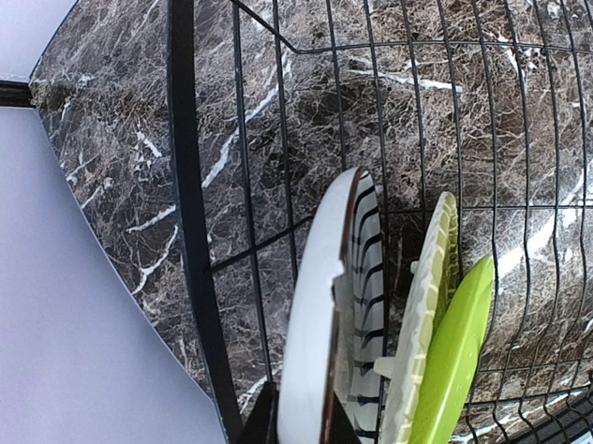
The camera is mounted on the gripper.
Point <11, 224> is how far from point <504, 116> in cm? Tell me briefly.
Estimated: 49.6 cm.
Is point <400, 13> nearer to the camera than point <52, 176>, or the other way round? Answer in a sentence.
That would be point <400, 13>.
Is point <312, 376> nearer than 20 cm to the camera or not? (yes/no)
yes
